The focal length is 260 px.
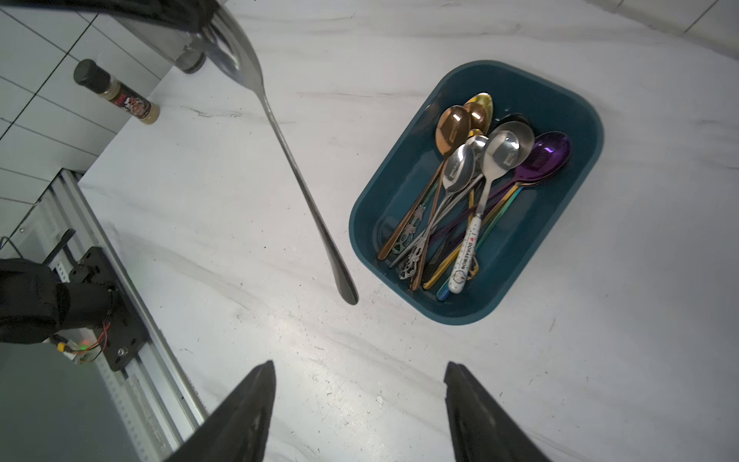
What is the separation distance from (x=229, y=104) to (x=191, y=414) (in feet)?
1.453

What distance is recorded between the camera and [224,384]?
34.6 centimetres

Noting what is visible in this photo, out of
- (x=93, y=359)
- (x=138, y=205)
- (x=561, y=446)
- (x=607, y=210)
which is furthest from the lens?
(x=138, y=205)

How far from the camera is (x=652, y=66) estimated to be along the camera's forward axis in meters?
0.293

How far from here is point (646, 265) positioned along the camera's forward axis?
26.0cm

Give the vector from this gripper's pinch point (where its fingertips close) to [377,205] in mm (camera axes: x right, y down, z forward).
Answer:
(22, -80, 214)

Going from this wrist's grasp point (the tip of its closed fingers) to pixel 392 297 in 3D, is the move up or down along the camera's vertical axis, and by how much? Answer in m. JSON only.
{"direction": "down", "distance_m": 0.025}

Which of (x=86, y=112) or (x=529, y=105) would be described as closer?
(x=529, y=105)

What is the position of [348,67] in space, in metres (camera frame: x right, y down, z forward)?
(-0.015, -0.234, 0.397)

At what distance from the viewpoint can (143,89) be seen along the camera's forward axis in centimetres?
53.3

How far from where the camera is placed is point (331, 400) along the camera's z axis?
1.016 ft

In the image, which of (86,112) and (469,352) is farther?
(86,112)

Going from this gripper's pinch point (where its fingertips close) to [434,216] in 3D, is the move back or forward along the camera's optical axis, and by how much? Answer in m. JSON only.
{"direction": "forward", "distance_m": 0.207}

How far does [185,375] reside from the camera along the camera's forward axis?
36.6cm

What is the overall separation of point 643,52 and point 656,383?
33.4 centimetres

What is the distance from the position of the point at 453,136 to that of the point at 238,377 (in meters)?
0.398

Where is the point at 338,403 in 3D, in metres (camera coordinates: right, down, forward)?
(-0.024, 0.191, 0.307)

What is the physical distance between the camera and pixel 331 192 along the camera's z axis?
36.3 cm

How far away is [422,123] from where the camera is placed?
292 mm

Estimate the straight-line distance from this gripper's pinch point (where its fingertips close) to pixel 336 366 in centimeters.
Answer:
24.5

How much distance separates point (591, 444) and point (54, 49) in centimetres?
87.0

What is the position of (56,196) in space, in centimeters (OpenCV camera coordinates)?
(-59.4, -6.3, 50.6)

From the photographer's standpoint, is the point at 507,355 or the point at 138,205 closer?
the point at 507,355

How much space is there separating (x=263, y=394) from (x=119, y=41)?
67.1 centimetres

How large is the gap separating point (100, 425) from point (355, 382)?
39.5 cm

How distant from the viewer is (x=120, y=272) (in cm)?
42.7

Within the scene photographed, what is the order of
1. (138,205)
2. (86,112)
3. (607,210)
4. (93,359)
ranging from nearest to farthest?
1. (607,210)
2. (93,359)
3. (138,205)
4. (86,112)
